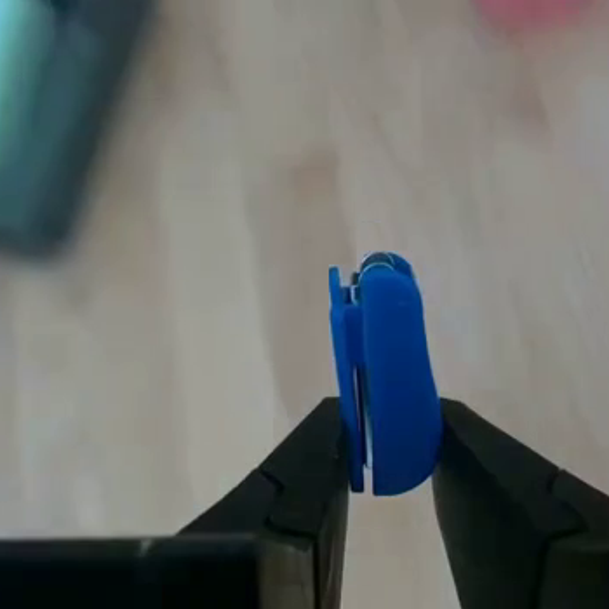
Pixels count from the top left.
The small blue stapler has a width of 1.5cm.
Measured end to end, the small blue stapler is approximately 3.9cm.
